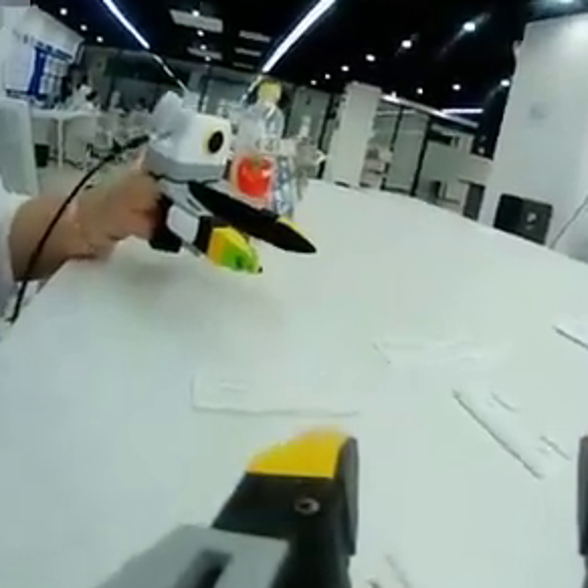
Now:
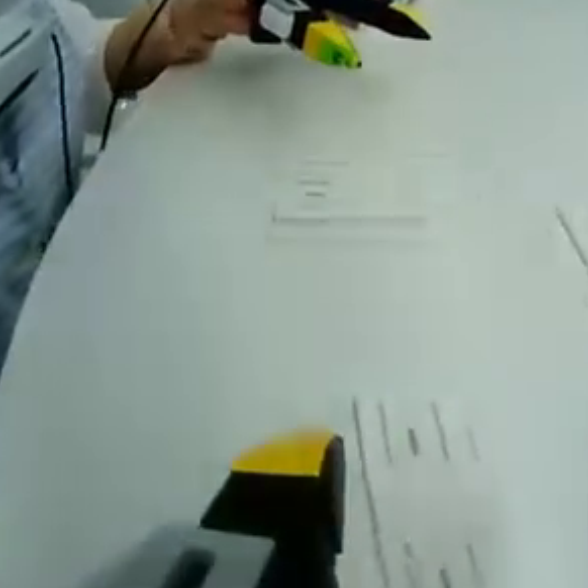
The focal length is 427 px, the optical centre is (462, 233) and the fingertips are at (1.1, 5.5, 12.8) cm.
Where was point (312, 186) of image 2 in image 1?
[226, 383]
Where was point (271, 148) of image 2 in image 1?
[180, 347]
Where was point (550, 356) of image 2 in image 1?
[481, 505]
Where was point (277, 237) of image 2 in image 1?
[195, 421]
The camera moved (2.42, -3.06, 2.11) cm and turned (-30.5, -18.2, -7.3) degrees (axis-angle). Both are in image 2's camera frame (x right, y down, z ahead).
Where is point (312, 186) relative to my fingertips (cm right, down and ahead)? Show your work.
Match in image 1: (226, 383)
Lens distortion: too large to triangulate
Depth ≈ 26.4 cm
Right of the camera ≈ -9.8 cm
Down from the camera ≈ -3.0 cm
From the fingertips = (right, down, depth) - fingertips = (-9.8, -3.0, 26.4) - (1.1, 5.5, 12.8) = (-10.9, -8.5, 13.6) cm
Would closing now pinch that exact spot? no
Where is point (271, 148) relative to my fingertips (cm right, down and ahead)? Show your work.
Match in image 1: (180, 347)
Lens distortion: too large to triangulate
Depth ≈ 28.4 cm
Right of the camera ≈ -13.9 cm
Down from the camera ≈ -6.2 cm
From the fingertips = (right, down, depth) - fingertips = (-13.9, -6.2, 28.4) - (1.1, 5.5, 12.8) = (-15.0, -11.7, 15.6) cm
Would closing now pinch that exact spot? no
